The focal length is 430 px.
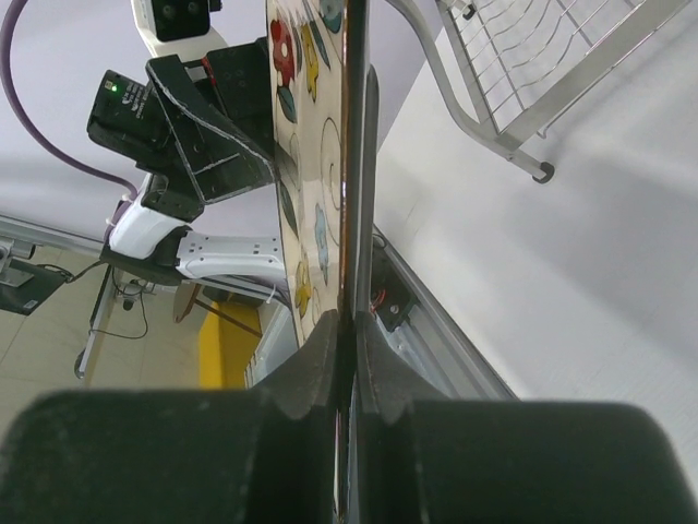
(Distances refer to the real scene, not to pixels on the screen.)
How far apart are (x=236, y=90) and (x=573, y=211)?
34.0 cm

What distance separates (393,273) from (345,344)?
54.4 cm

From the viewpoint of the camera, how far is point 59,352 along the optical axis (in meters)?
2.68

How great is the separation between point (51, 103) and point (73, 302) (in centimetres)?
271.2

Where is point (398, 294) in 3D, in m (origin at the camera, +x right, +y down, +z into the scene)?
(0.072, 0.039, 0.632)

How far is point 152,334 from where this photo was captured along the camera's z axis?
10.694 feet

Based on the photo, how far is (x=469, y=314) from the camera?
51.6 cm

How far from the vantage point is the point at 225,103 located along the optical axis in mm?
314

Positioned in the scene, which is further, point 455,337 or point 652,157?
point 455,337

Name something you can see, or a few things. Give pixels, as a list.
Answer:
- plate (311, 164)

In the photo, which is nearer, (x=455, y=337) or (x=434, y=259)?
(x=455, y=337)

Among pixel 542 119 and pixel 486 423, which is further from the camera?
pixel 542 119

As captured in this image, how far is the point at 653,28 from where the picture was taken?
35.0 centimetres

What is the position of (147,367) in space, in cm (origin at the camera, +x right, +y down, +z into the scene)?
(-145.7, 71.7, 304.3)

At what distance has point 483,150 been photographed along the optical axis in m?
0.57

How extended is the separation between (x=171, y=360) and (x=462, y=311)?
310.0cm

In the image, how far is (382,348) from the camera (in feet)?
0.34

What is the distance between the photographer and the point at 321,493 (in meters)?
0.07
